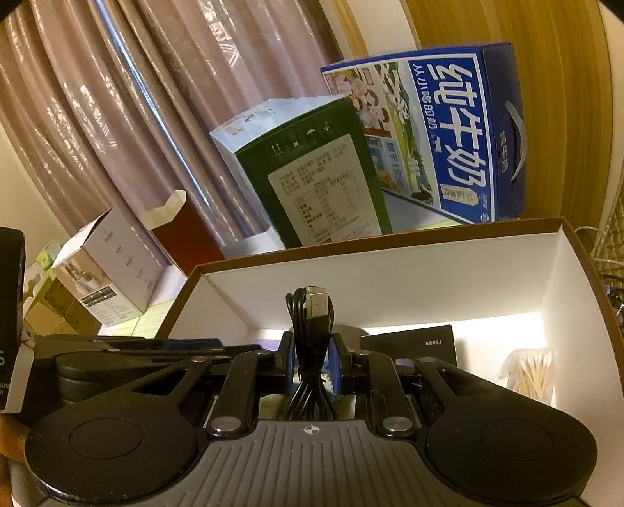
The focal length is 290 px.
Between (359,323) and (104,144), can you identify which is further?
(104,144)

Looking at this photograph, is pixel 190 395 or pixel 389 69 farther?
pixel 389 69

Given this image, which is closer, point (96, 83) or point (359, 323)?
point (359, 323)

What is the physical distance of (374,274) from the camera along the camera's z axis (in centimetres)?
23.6

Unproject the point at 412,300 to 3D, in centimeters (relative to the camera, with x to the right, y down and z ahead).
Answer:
(9.0, 2.7, 24.8)

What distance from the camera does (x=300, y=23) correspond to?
32.77 inches

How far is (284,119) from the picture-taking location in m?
0.25

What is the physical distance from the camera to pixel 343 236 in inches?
12.75

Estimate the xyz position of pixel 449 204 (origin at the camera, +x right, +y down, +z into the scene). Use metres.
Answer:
(0.181, -0.087, 0.347)

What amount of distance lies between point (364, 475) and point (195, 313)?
270mm

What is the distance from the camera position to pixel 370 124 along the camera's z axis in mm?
379

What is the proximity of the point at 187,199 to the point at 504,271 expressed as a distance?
1.292 feet

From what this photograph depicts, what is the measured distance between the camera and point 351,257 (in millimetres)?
229

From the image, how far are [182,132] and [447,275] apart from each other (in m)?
1.25

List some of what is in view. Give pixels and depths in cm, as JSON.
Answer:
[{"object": "toothpick pack", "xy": [534, 374], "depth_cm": 17.1}]

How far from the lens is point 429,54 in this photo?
0.21 m

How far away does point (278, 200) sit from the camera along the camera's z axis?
27.2cm

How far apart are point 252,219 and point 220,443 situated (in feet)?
4.69
